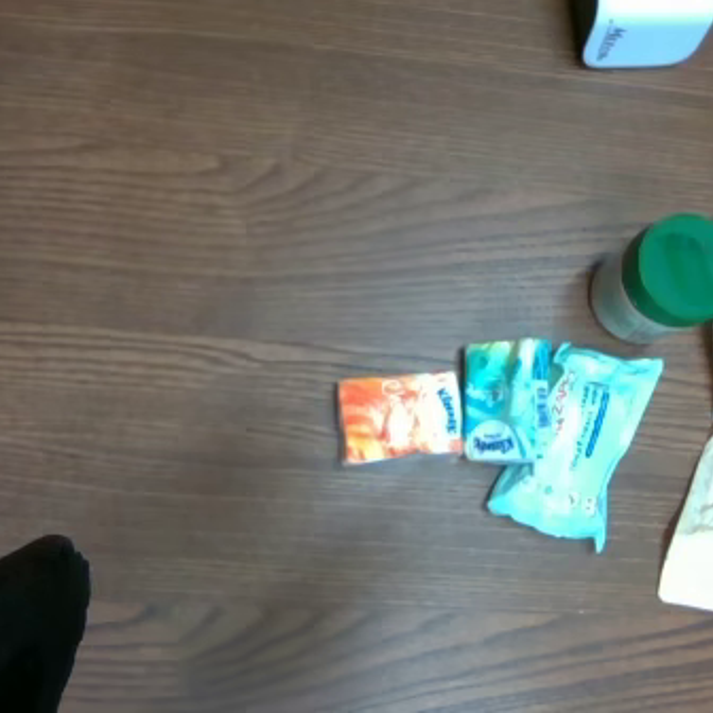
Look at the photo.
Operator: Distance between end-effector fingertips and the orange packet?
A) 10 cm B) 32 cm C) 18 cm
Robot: B) 32 cm
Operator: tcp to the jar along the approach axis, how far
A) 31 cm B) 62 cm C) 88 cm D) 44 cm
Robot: A) 31 cm
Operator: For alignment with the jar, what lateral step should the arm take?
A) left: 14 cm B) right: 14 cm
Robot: B) right: 14 cm
